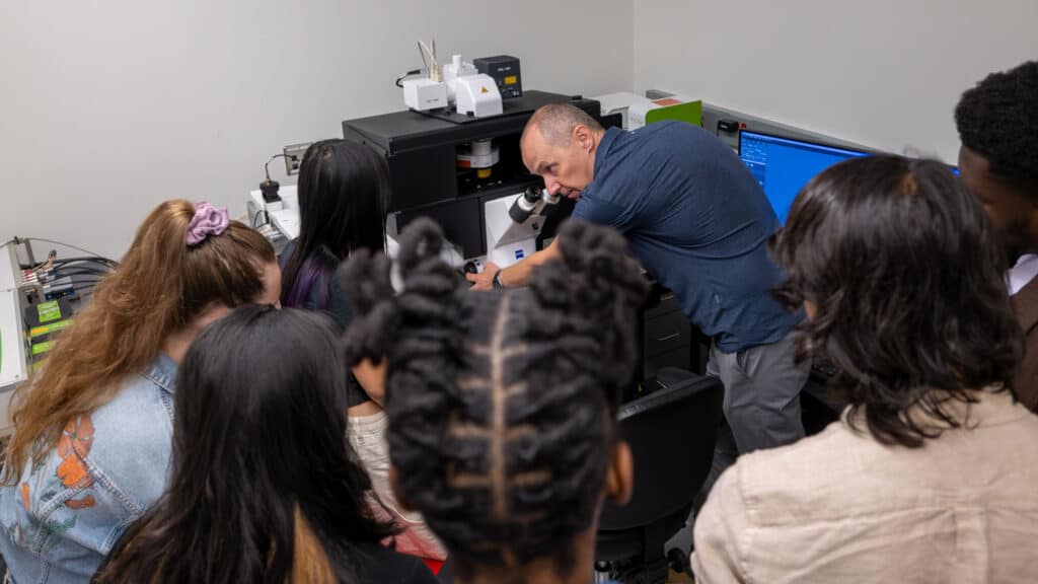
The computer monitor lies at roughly 2.63 metres from the camera.
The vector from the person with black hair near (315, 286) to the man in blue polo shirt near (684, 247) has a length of 0.85 metres.
